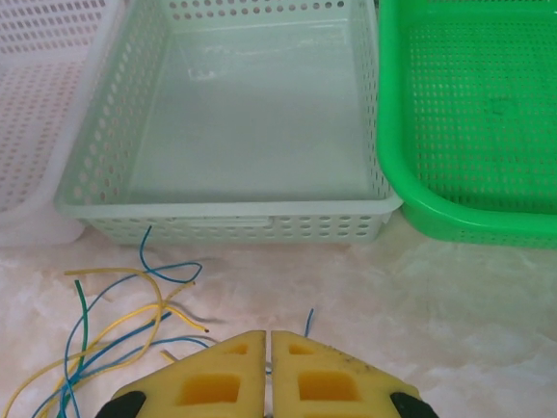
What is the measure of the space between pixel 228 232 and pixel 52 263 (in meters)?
0.18

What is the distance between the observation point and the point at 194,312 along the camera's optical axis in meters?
0.31

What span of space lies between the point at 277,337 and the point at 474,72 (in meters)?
0.42

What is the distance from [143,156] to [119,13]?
15.2cm

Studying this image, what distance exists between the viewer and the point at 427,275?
30.9cm

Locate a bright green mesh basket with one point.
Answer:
[479,117]

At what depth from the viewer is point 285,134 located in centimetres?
39.1

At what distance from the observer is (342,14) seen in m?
0.47

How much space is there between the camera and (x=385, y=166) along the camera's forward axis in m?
0.25

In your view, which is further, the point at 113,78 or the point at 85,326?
the point at 113,78

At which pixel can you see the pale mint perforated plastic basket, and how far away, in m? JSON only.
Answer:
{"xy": [237, 206], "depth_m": 0.259}

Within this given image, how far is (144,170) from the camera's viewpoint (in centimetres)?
38.3

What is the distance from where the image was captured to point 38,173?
15.49 inches

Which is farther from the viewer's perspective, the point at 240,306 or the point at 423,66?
the point at 423,66

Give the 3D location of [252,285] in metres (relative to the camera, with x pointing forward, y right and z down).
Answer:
(0.316, -0.021, 0.064)

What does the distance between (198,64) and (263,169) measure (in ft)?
0.60

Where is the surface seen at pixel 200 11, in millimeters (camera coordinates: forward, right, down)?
(469, -98, -249)

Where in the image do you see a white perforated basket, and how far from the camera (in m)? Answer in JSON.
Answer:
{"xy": [16, 68], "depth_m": 0.483}

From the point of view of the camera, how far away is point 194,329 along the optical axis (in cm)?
30.2

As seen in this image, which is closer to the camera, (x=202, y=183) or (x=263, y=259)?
(x=263, y=259)
